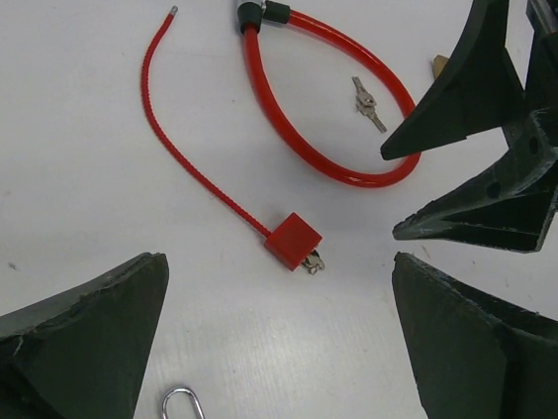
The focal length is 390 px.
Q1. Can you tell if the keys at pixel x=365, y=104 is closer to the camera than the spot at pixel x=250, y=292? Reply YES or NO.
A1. NO.

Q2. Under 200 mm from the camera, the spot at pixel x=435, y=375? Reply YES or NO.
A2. YES.

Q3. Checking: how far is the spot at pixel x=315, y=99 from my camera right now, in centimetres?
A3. Close to 37.8 cm.

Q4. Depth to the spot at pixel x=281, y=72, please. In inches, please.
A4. Estimated at 14.8 in.

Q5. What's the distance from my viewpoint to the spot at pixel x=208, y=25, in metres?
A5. About 0.366 m from the camera.

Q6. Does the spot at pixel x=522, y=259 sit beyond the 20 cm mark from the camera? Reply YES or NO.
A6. YES.

